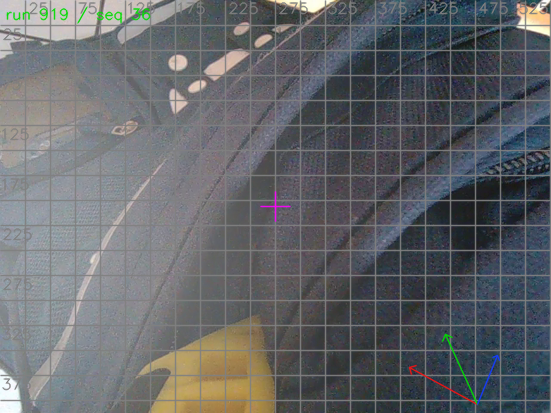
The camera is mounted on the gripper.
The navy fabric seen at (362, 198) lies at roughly seven centimetres from the camera.
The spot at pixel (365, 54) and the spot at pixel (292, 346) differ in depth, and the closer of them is the spot at pixel (292, 346).
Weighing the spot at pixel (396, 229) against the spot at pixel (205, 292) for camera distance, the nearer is the spot at pixel (396, 229).
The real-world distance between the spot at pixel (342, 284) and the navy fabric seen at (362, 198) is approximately two centimetres.
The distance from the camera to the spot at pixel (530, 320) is five centimetres.
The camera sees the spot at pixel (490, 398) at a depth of five centimetres.
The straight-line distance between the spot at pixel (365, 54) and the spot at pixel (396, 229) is five centimetres.
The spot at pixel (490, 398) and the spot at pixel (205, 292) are seven centimetres apart.
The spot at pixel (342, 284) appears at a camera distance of six centimetres.
